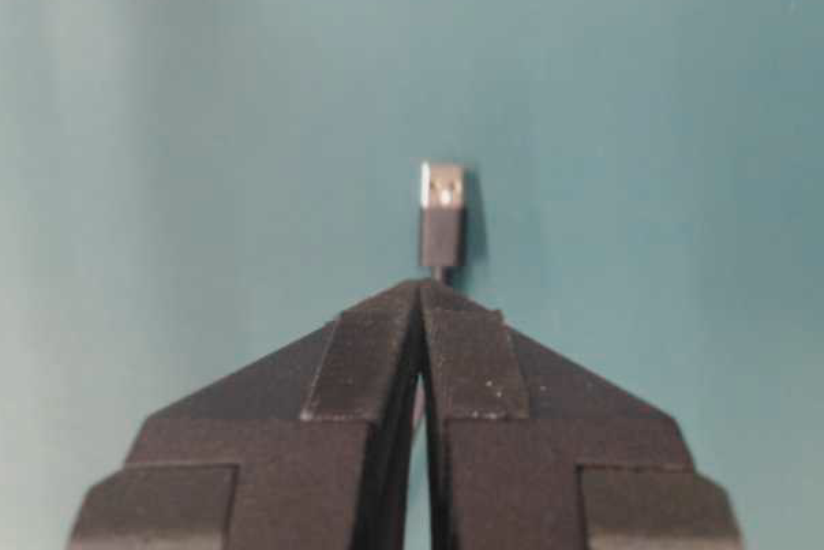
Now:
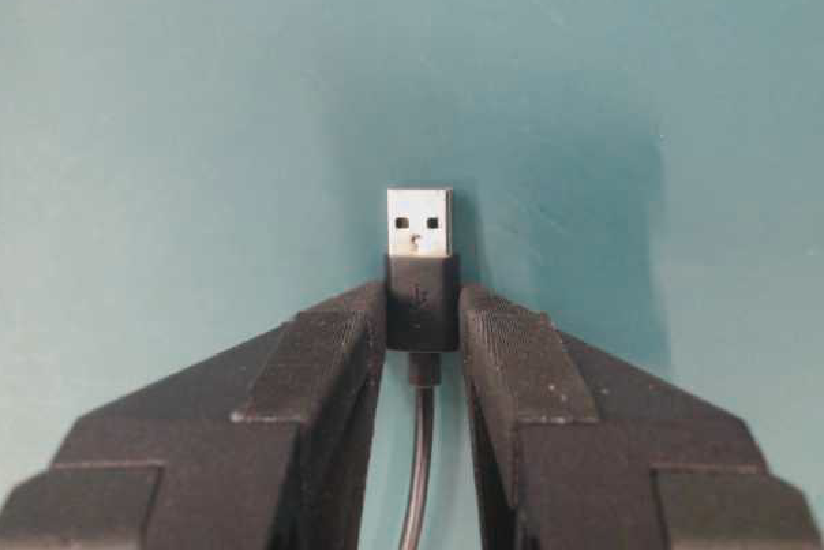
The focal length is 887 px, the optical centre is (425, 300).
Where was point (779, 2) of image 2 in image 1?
[680, 89]
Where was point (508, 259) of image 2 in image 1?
[509, 230]
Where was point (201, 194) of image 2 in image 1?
[316, 172]
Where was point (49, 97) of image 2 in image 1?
[228, 104]
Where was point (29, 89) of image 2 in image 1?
[216, 98]
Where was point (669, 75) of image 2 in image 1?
[615, 125]
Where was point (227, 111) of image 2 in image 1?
[342, 122]
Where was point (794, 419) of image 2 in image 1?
[686, 348]
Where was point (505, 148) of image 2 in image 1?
[513, 160]
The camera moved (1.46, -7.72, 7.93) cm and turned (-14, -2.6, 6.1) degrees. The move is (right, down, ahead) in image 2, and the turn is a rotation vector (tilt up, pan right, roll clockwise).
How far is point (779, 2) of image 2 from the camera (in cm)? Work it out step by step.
Same point in image 1: (680, 89)
Lens distortion: small
Corrected for the turn = (680, 89) rotated by (14, 2.6, -6.1) degrees = (713, -197)
Parallax in y = -197 - 2 = -199 px
Pixels from centre = -197 - 300 = -497 px
Depth = (focal length * move down - pixels from centre * move ahead) / parallax = (887 * (-7.72) - (-497) * 7.93) / (-199) = (-6847.64 - (-3941.21)) / (-199) = -2906.43 / (-199) = 14.6 cm
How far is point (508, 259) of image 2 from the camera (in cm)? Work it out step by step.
Same point in image 1: (509, 230)
Lens distortion: small
Corrected for the turn = (509, 230) rotated by (14, 2.6, -6.1) degrees = (535, -9)
Parallax in y = -9 - 259 = -268 px
Pixels from centre = -9 - 300 = -309 px
Depth = (focal length * move down - pixels from centre * move ahead) / parallax = (887 * (-7.72) - (-309) * 7.93) / (-268) = (-6847.64 - (-2450.37)) / (-268) = -4397.27 / (-268) = 16.4 cm
